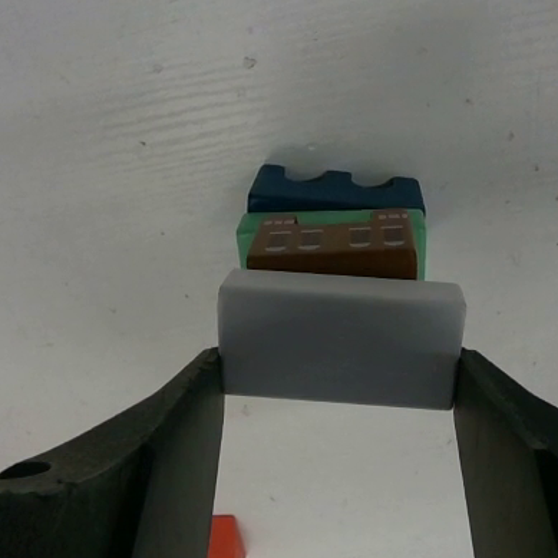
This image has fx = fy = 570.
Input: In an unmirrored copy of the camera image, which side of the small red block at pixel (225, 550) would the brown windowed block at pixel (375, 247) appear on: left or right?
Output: Right
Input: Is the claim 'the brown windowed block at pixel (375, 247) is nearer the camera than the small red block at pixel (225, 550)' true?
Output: Yes
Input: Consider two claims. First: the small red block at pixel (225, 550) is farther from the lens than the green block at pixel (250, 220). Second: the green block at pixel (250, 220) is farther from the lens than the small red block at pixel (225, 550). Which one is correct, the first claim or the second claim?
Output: The first claim
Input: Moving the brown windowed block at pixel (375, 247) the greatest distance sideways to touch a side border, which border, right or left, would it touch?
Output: Left
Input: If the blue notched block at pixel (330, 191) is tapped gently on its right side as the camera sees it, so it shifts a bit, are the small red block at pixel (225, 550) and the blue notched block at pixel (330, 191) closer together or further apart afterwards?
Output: Closer together
